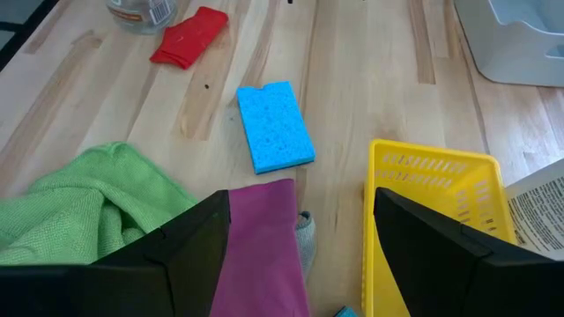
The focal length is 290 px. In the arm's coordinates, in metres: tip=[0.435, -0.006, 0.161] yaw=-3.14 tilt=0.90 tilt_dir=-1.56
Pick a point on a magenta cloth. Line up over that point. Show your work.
Magenta cloth: pixel (260, 246)
Going straight down, the gripper lands at: (297, 256)
Error right in the picture ≈ -0.026 m
Error up in the picture ≈ 0.009 m
Picture right, in the arm's axes = (cos(yaw), sin(yaw)) = (cos(-3.14), sin(-3.14)) = (-1.000, -0.002)
Picture up, in the arm's axes = (-sin(yaw), cos(yaw)) = (0.002, -1.000)
Move = error right × picture right + error up × picture up = -0.026 × (-1.000, -0.002) + 0.009 × (0.002, -1.000) = (0.026, -0.009) m
Goal = tip + move = (0.435, -0.006) + (0.026, -0.009) = (0.461, -0.015) m
Distance to move = √(0.026² + (-0.009)²) = 0.028 m
Lined up already (within 0.02 m)? 0.028 ≥ 0.02, so no
